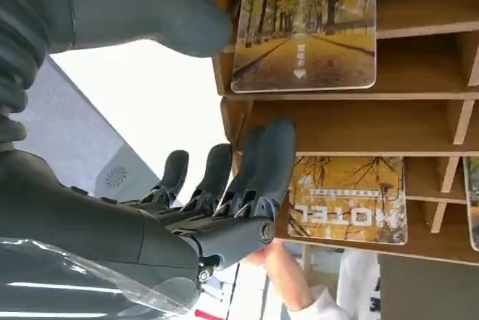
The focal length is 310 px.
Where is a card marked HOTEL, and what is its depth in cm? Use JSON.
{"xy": [351, 199], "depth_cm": 14.5}
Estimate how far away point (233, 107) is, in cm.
14.7
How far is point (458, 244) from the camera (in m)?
0.147
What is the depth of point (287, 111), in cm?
15.6
